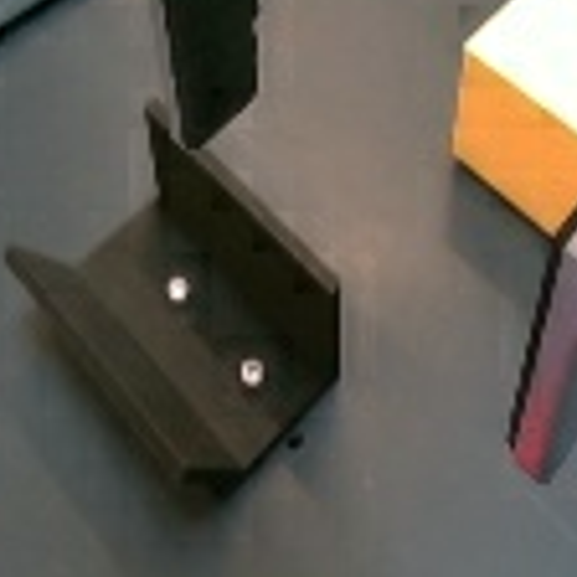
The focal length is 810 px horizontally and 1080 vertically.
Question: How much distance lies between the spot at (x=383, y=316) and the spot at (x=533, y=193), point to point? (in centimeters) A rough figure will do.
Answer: approximately 9 cm

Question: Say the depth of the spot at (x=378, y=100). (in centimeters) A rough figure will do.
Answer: approximately 45 cm

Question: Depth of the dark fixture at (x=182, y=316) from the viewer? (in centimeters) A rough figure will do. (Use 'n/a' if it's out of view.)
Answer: approximately 37 cm

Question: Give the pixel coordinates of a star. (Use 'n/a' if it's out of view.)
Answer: n/a

